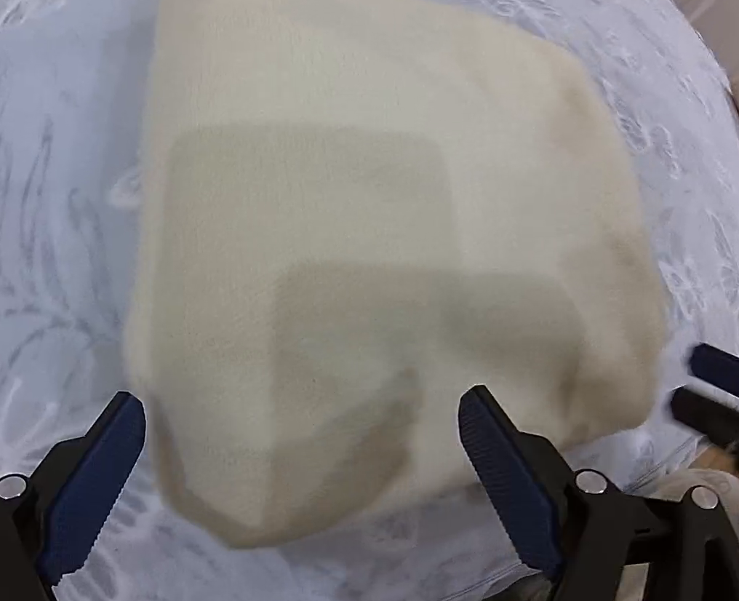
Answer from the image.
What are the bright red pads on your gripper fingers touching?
The pads on your gripper fingers are dark blue, not red, and they don't clearly appear to be gripping anything.

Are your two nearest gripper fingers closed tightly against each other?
No, they are spread apart with a gap between them.

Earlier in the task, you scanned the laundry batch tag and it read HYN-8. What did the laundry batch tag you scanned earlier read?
The laundry batch tag read HYN-8.

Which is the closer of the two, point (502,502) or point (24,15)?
point (502,502)

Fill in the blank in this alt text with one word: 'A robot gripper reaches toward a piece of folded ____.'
Fabric

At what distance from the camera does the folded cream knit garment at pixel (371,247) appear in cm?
13.5

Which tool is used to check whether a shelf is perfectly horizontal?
A spirit level

